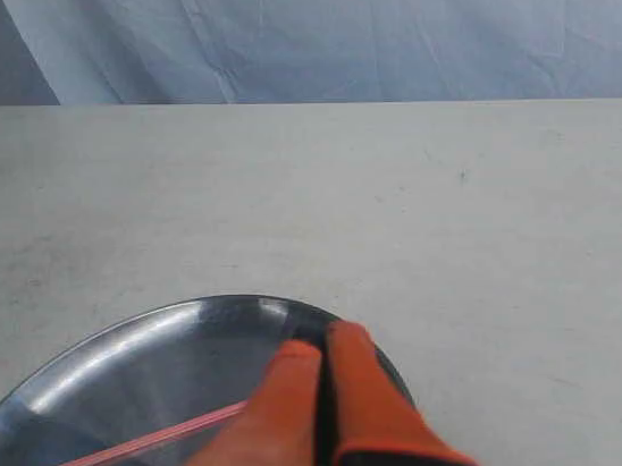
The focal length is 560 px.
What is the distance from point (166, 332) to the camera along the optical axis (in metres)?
0.39

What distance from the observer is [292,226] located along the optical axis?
0.48 meters

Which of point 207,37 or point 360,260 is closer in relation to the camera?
point 360,260

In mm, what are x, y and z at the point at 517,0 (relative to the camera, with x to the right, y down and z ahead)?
(254, -287, 681)

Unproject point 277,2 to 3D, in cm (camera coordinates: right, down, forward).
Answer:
(-4.7, -32.2, 77.9)

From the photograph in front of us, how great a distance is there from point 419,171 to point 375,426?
1.498ft

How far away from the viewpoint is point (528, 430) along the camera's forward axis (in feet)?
0.95

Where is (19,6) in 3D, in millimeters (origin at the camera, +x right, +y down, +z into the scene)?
(-427, -334, 834)

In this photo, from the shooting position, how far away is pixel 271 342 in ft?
1.21

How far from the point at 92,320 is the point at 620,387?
351 millimetres

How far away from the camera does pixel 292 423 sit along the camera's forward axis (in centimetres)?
7.9

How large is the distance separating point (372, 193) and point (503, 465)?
273mm

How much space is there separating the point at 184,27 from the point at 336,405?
2.806 feet

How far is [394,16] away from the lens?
29.09 inches

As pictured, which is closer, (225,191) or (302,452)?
(302,452)

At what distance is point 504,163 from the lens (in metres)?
0.50

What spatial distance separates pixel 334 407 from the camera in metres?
0.09

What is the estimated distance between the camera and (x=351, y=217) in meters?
0.48

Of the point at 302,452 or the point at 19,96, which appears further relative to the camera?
the point at 19,96

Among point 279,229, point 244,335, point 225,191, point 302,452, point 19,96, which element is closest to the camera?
point 302,452

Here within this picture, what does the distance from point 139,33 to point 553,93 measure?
61.9 cm

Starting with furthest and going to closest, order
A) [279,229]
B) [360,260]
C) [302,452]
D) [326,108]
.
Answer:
1. [326,108]
2. [279,229]
3. [360,260]
4. [302,452]

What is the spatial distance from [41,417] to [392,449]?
13.17 inches
